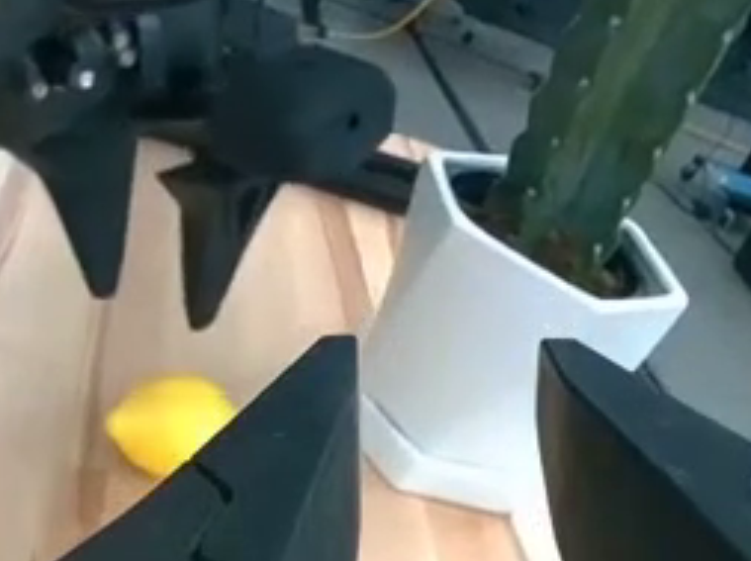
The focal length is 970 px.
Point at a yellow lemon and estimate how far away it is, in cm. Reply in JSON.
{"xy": [170, 414], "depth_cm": 39.1}
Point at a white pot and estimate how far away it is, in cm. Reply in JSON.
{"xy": [467, 316], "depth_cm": 44.1}
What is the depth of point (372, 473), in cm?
47.9
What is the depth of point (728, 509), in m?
0.069
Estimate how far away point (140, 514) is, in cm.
6.5
